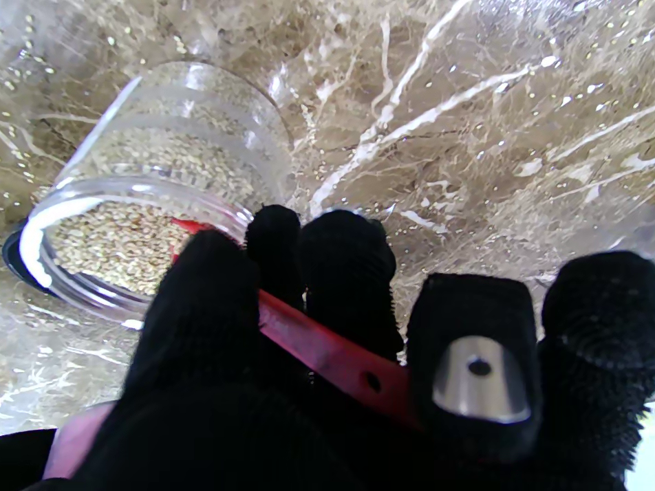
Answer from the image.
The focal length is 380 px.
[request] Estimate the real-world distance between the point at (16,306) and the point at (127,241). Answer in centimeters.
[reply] 24.3
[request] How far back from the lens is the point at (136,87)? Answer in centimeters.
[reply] 16.6
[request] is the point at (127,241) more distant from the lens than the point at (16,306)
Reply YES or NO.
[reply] NO.
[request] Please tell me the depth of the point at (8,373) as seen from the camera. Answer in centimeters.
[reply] 40.1
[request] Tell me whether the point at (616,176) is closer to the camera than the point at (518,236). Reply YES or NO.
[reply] YES.
